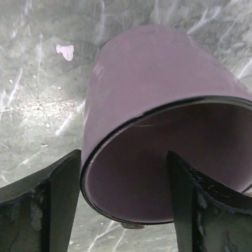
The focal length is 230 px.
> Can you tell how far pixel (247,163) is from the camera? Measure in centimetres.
About 13.1 cm.
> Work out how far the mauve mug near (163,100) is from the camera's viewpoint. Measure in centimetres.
Roughly 8.8 cm.
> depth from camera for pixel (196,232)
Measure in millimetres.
It's 80 mm away.
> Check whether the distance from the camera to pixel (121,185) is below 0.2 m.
yep
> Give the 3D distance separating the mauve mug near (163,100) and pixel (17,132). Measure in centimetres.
14.2 cm or so.
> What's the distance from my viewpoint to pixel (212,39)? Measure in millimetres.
Approximately 160 mm.
